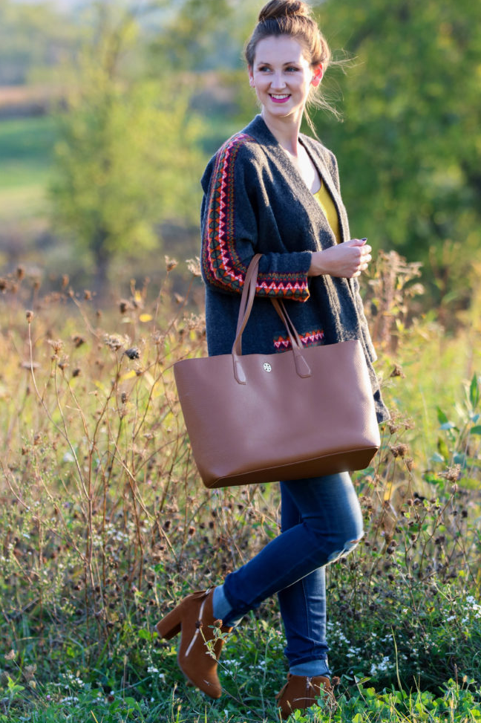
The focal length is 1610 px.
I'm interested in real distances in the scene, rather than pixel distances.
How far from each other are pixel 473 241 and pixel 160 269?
68.1ft

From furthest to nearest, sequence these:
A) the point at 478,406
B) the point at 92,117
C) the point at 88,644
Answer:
the point at 92,117 > the point at 478,406 > the point at 88,644

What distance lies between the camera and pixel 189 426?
417cm

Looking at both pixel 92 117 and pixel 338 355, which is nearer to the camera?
pixel 338 355

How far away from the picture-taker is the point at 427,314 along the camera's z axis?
8.18 metres

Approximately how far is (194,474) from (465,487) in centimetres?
105

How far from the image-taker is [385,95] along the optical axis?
95.7 ft

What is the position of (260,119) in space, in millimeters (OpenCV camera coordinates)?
(58, -690, 4604)

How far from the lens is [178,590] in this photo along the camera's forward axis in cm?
544

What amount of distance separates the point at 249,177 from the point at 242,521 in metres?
2.00

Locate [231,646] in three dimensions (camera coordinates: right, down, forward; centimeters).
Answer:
(-3, 94, 531)

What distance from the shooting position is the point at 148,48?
1466 inches

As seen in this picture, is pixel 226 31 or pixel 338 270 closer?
pixel 338 270

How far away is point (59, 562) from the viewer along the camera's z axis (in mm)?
5873

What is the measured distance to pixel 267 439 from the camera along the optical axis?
4104 mm

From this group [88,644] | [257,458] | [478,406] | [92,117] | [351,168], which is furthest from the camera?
[92,117]

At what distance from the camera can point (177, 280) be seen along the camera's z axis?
3915 centimetres

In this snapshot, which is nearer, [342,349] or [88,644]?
[342,349]

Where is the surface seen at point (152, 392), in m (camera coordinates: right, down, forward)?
(-0.32, 0.11, 5.93)

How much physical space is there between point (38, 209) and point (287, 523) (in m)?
61.4

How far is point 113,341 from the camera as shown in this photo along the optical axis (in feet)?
16.1

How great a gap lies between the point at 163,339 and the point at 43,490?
876mm

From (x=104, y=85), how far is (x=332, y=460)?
39.2 meters
